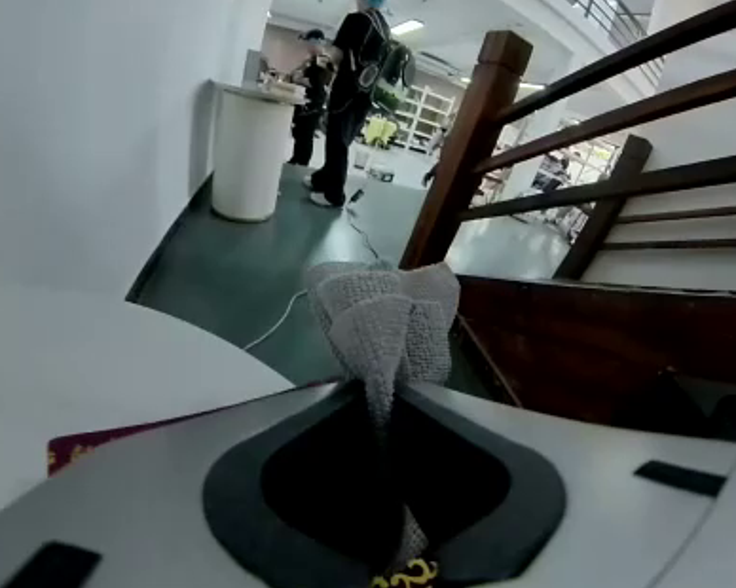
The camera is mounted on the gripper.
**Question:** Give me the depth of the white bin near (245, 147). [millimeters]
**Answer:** The camera is 1275 millimeters from the white bin near (245, 147).

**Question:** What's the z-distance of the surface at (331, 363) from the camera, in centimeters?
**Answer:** I'd say 101.9 centimeters.

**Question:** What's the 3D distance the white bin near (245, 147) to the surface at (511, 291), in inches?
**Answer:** roughly 55.5 inches

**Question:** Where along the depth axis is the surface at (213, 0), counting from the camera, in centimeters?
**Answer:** The depth is 82.3 centimeters.

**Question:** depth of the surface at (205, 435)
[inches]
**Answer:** The depth is 2.8 inches.

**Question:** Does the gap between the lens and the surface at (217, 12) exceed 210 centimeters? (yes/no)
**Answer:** No.

